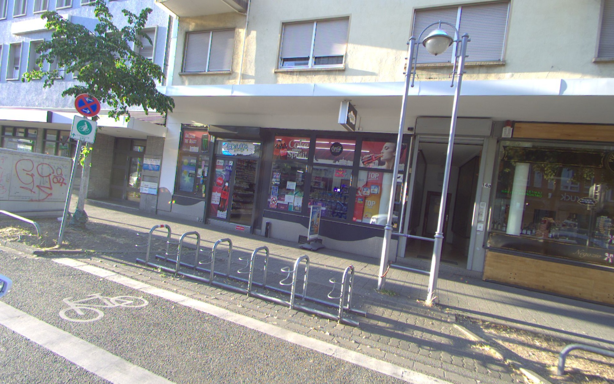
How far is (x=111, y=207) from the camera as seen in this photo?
12052mm

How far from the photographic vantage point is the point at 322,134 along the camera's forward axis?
9146mm

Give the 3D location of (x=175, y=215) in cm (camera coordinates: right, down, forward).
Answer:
(-478, 53, 1129)

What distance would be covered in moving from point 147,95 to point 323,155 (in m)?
4.66

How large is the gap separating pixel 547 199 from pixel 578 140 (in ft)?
33.6

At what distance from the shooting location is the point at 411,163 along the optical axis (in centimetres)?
823

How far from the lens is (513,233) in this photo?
734cm

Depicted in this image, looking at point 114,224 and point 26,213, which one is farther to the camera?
point 114,224

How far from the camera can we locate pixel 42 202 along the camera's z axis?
27.6ft

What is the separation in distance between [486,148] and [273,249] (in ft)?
18.6

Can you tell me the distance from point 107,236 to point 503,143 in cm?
960

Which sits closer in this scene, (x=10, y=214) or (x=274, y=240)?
(x=10, y=214)

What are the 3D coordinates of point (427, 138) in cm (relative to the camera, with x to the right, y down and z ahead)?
(304, -153, 805)

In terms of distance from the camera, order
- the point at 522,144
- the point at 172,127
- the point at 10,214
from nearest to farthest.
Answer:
1. the point at 10,214
2. the point at 522,144
3. the point at 172,127

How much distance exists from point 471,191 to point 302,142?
5.47 m

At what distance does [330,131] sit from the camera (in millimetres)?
9141

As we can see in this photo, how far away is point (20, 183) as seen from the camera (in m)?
7.91

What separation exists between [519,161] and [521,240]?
173 centimetres

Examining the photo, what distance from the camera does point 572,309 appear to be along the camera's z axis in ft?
19.7

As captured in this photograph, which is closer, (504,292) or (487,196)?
(504,292)

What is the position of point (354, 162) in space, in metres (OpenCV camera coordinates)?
(1.27, -1.02, 8.76)

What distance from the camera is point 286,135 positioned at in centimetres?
959

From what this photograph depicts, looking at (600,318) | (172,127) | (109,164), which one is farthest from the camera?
(109,164)
